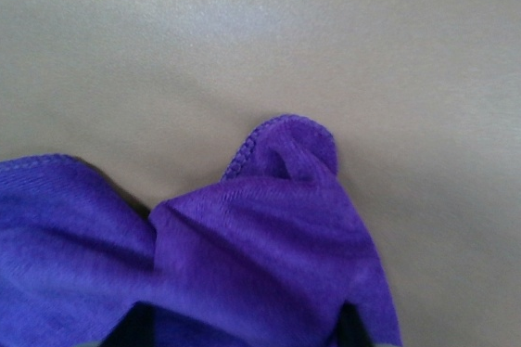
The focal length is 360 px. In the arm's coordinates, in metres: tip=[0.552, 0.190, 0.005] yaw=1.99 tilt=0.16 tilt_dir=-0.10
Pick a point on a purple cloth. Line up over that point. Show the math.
Purple cloth: pixel (252, 259)
Spot straight below the gripper: (248, 314)
Gap right in the image ≈ 0.006 m
Gap up in the image ≈ 0.037 m
Image right, in the arm's axes = (cos(yaw), sin(yaw)) = (cos(1.99), sin(1.99)) = (-0.407, 0.913)
Image up, in the arm's axes = (-sin(yaw), cos(yaw)) = (-0.913, -0.407)
Move = gap right × image right + gap up × image up = 0.006 × (-0.407, 0.913) + 0.037 × (-0.913, -0.407) = (-0.036, -0.010) m
Goal = tip + move = (0.552, 0.190) + (-0.036, -0.010) = (0.516, 0.180) m
Length of the move = √((-0.036)² + (-0.010)²) = 0.037 m
Lined up to begin with (within 0.02 m)? 0.037 ≥ 0.02, so no
